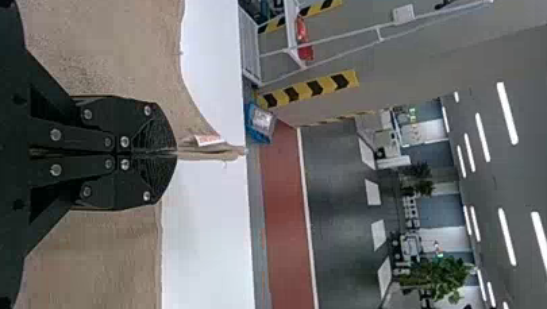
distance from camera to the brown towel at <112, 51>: 1.0 feet
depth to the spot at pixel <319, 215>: 11.4 feet
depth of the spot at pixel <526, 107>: 14.6 feet
